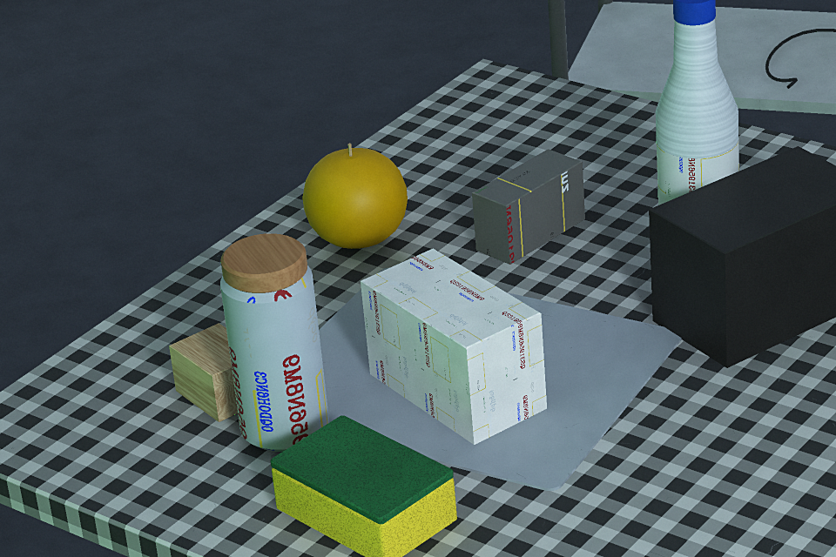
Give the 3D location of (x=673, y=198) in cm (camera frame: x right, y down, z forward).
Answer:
(18.7, -5.8, 184.5)

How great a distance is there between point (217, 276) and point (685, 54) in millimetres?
414

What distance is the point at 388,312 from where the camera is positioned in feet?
5.762

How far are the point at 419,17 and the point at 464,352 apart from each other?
248.1 centimetres

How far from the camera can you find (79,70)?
4.052m

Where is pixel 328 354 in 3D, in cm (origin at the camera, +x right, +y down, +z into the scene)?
(-6.5, 5.6, 184.2)

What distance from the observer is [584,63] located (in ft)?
10.999

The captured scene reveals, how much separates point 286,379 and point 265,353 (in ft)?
0.085

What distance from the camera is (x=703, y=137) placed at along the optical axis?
5.937ft

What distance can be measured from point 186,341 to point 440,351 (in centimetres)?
19.7

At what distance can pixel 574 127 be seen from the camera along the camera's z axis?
2.122 metres

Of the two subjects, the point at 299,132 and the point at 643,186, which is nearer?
the point at 643,186

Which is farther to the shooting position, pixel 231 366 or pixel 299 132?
pixel 299 132

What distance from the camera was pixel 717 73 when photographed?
180.5 centimetres

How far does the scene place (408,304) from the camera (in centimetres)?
174.0

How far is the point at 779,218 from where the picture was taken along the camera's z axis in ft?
5.822

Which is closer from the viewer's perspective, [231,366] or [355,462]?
[355,462]
